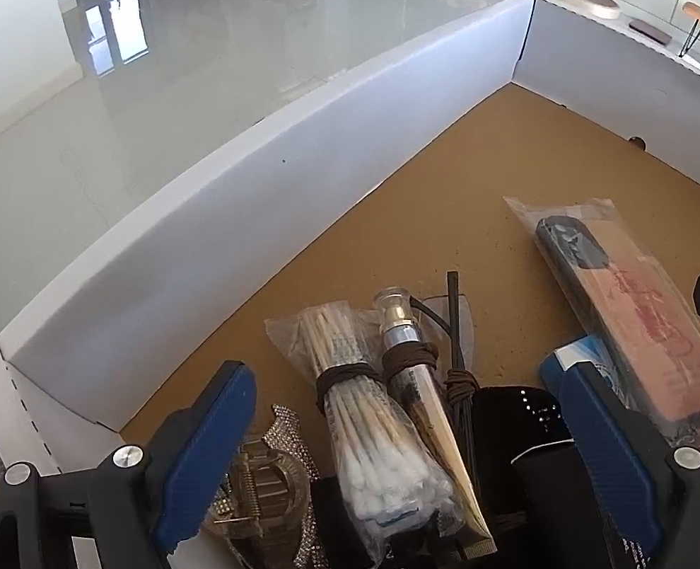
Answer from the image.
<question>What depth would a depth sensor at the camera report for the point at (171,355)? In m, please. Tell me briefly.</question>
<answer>Along the camera's viewing axis, the point at (171,355) is 0.213 m out.</answer>
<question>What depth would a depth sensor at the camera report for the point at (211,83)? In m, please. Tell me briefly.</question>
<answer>Along the camera's viewing axis, the point at (211,83) is 1.457 m out.</answer>
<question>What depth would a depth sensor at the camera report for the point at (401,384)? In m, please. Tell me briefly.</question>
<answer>Along the camera's viewing axis, the point at (401,384) is 0.194 m out.</answer>
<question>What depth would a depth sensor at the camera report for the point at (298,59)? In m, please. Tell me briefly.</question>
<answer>Along the camera's viewing axis, the point at (298,59) is 1.535 m out.</answer>
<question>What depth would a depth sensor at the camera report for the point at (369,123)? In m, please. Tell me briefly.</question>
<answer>Along the camera's viewing axis, the point at (369,123) is 0.239 m out.</answer>
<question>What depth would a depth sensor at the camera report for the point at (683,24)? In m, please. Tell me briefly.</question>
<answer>Along the camera's viewing axis, the point at (683,24) is 1.684 m out.</answer>
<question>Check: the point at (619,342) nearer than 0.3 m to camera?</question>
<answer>Yep</answer>
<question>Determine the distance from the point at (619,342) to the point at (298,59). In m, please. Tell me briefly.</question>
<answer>As the crow flies, the point at (619,342) to the point at (298,59) is 1.661 m.</answer>
